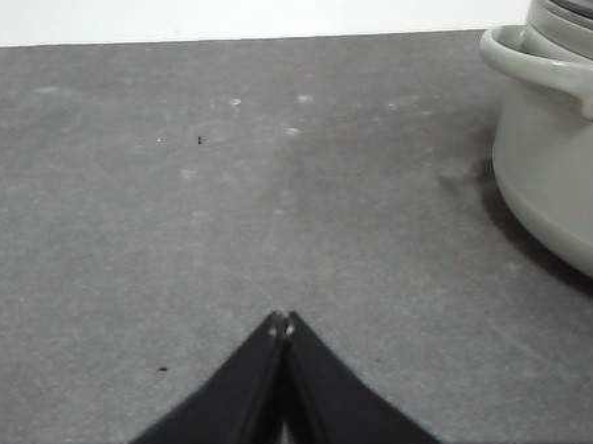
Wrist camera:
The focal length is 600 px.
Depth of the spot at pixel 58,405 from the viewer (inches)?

approximately 10.4 in

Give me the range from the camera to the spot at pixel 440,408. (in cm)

approximately 26.3 cm

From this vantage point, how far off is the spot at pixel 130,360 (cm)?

approximately 28.7 cm

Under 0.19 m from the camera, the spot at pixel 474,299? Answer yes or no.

no

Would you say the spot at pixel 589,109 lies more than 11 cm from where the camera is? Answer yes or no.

yes

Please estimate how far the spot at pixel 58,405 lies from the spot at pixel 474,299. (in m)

approximately 0.211 m

